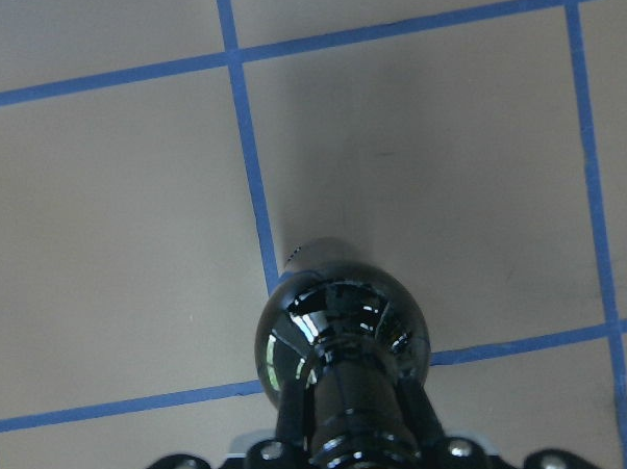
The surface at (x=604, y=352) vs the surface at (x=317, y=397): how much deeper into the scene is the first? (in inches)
8.5 inches
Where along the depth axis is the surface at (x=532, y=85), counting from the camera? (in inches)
13.5 inches
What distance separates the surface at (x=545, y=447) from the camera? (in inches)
14.3 inches
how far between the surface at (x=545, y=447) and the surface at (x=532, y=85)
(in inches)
10.6 inches
